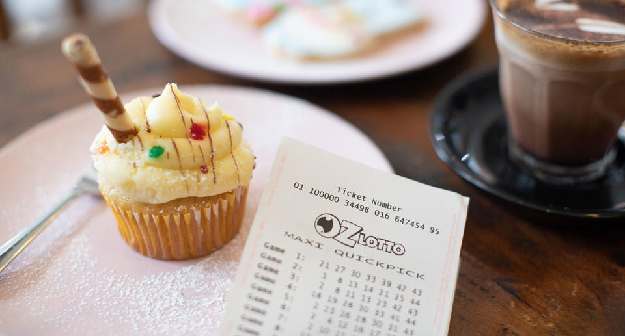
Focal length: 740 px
Please identify which of the paper cupcake liner and the rolled wafer biscuit is nearest the camera.
=> I'd say the rolled wafer biscuit.
Please identify which of point [75, 147] and the oz lotto logo is nearest the camera.
=> I'd say the oz lotto logo.
Please identify which of point [543, 113] and point [437, 233] is nearest the camera.
=> I'd say point [437, 233].
